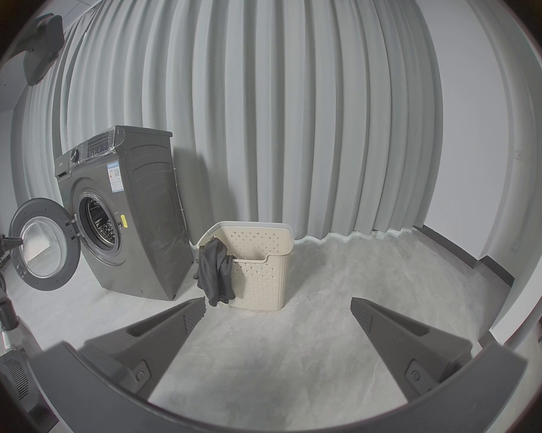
Operator: Estimate the distance between the camera and the point at (160,231).
Robot: About 67.2 centimetres
Operator: Estimate the distance between the camera and the point at (214,120).
Robot: About 88.7 centimetres
Operator: Estimate the distance between the camera and the point at (412,193).
Robot: About 113.4 centimetres
Operator: Estimate the distance between the camera and the point at (225,133).
Robot: About 97.4 centimetres
Operator: Estimate the distance between the camera and the point at (334,338).
Robot: About 52.4 centimetres
Operator: Estimate the distance between the camera and the point at (346,149).
Robot: About 100.1 centimetres
